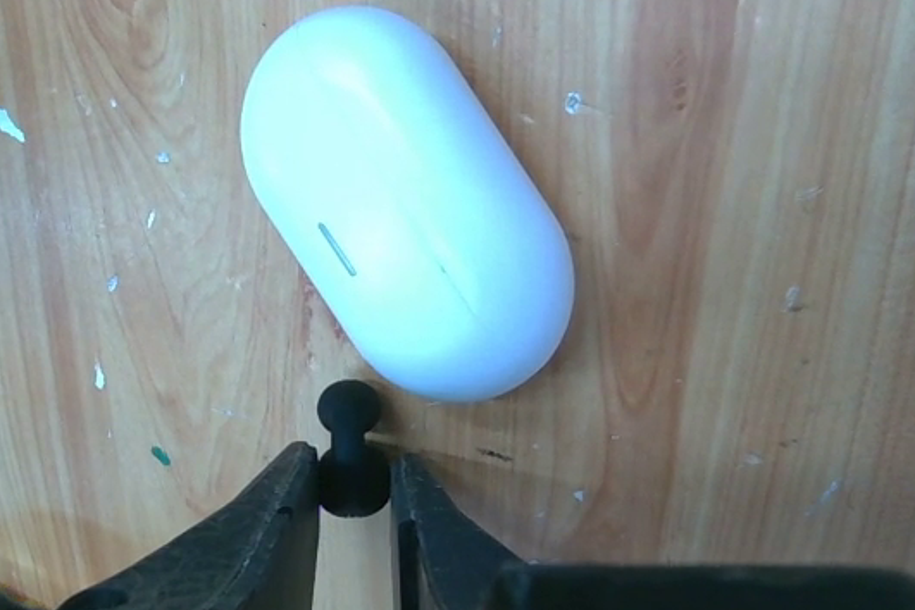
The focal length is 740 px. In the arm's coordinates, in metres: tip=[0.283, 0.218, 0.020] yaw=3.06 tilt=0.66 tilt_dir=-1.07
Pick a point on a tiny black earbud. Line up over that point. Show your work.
Tiny black earbud: at (350, 421)
Where the gripper would land: (352, 466)
Error right in the picture ≈ -0.001 m
Error up in the picture ≈ 0.010 m
Picture right, in the arm's axes = (cos(yaw), sin(yaw)) = (cos(3.06), sin(3.06)) = (-0.997, 0.082)
Picture up, in the arm's axes = (-sin(yaw), cos(yaw)) = (-0.082, -0.997)
Move = error right × picture right + error up × picture up = -0.001 × (-0.997, 0.082) + 0.010 × (-0.082, -0.997) = (0.000, -0.010) m
Target = tip + move = (0.283, 0.218) + (0.000, -0.010) = (0.283, 0.208) m
Length of the move = √(0.000² + (-0.010)²) = 0.010 m
Lined up already (within 0.02 m)? 0.010 < 0.02, so yes
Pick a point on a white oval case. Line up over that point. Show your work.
White oval case: at (404, 199)
Where the gripper would land: (352, 466)
Error right in the picture ≈ 0.019 m
Error up in the picture ≈ 0.056 m
Picture right, in the arm's axes = (cos(yaw), sin(yaw)) = (cos(3.06), sin(3.06)) = (-0.997, 0.082)
Picture up, in the arm's axes = (-sin(yaw), cos(yaw)) = (-0.082, -0.997)
Move = error right × picture right + error up × picture up = 0.019 × (-0.997, 0.082) + 0.056 × (-0.082, -0.997) = (-0.024, -0.054) m
Target = tip + move = (0.283, 0.218) + (-0.024, -0.054) = (0.259, 0.164) m
Length of the move = √((-0.024)² + (-0.054)²) = 0.059 m
Lined up already (within 0.02 m)? 0.059 ≥ 0.02, so no
